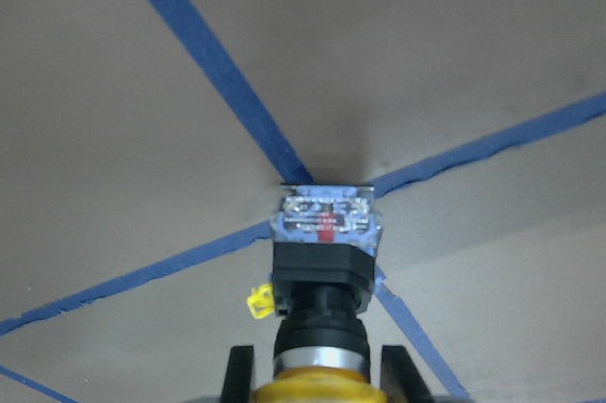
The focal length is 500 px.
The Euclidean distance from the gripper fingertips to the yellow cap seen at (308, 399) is 1.2 inches.
